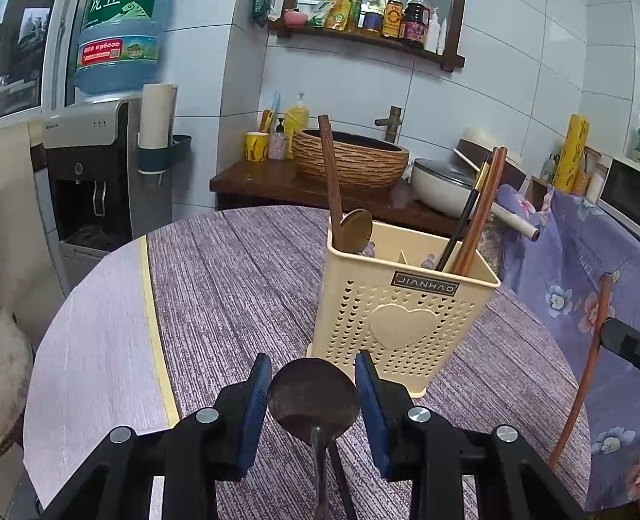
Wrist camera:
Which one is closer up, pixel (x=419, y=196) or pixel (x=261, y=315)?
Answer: pixel (x=261, y=315)
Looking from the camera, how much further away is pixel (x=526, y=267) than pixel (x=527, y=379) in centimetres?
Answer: 42.3
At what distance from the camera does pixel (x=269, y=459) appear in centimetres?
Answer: 20.1
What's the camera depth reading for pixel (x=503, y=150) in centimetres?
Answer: 24.1
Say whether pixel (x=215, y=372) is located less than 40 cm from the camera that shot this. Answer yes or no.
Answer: Yes.
